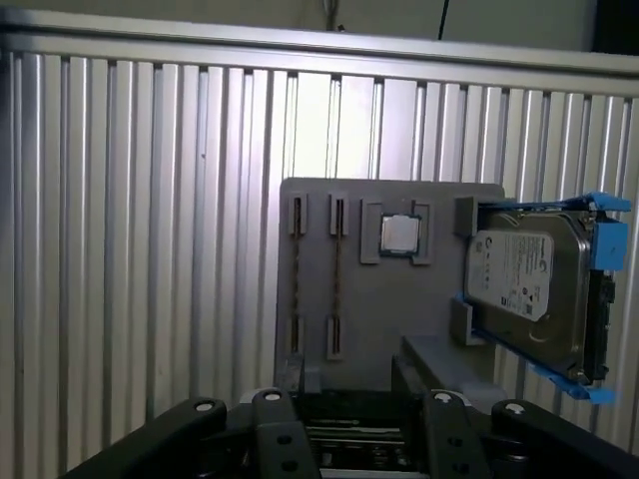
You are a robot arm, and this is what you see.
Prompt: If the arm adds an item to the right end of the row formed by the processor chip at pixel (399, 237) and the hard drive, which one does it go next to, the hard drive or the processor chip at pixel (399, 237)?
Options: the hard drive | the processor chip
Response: the hard drive

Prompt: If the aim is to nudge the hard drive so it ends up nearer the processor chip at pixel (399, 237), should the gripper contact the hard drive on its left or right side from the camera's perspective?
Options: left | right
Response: right

